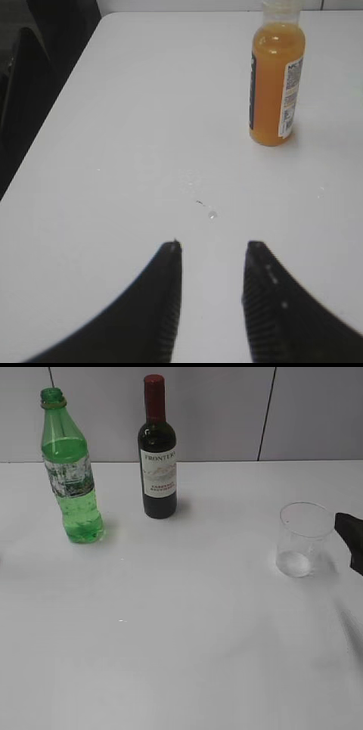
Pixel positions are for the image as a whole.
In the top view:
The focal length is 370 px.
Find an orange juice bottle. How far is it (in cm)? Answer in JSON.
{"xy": [274, 84], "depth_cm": 37.2}
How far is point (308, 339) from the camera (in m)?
0.068
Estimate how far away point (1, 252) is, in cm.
39.0
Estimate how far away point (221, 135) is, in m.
0.470
